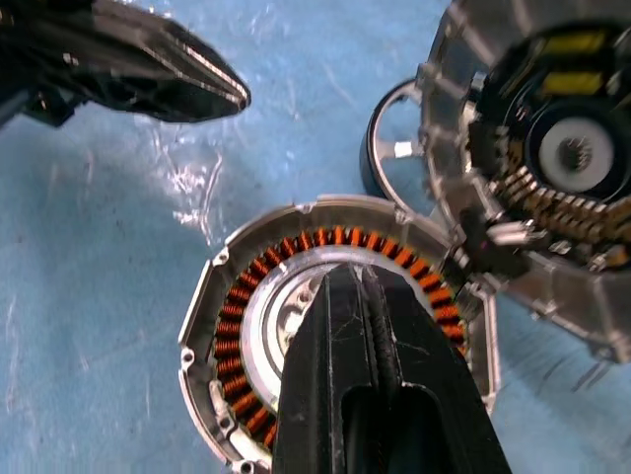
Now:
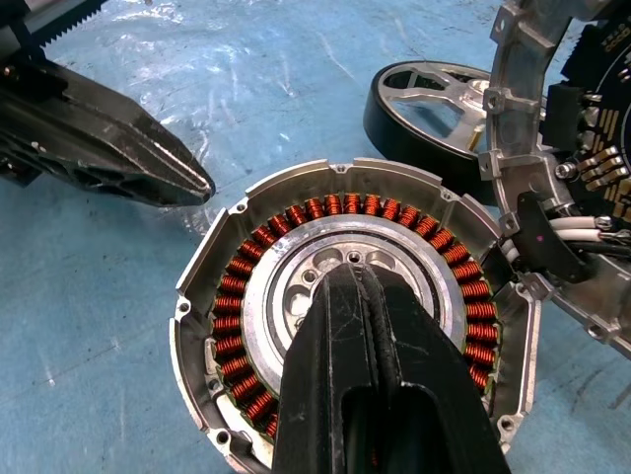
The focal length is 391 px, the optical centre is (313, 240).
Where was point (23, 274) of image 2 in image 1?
[59, 273]
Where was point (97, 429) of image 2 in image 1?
[125, 407]
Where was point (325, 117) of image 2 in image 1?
[327, 137]
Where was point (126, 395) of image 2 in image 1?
[150, 378]
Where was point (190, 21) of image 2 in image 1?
hidden
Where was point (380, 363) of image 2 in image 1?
on the gripper
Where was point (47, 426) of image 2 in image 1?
[83, 403]
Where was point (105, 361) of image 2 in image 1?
[132, 350]
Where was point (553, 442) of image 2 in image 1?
[521, 419]
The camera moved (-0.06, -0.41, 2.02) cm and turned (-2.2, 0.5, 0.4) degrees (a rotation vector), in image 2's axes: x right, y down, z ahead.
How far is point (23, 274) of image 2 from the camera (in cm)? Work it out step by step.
Same point in image 1: (59, 273)
Lens distortion: too large to triangulate
Estimated depth: about 15.1 cm
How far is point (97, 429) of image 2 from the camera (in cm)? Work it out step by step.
Same point in image 1: (125, 407)
Lens distortion: small
Without the rotation = (125, 407) rotated by (2.2, -0.5, -0.4) degrees = (125, 391)
Parallax in y = 391 - 429 = -38 px
Pixels from centre = 391 - 240 = 151 px
Depth = (focal length * move down - pixels from centre * move ahead) / parallax = (391 * (-0.41) - 151 * 2.02) / (-38) = (-160.31 - 305.02) / (-38) = -465.33 / (-38) = 12.2 cm
